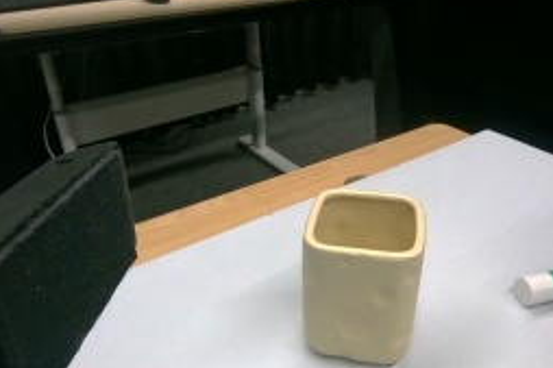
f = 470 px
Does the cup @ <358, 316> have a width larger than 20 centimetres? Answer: no
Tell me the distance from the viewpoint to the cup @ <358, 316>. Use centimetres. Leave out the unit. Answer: 33.1
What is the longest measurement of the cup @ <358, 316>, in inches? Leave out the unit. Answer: 4.9
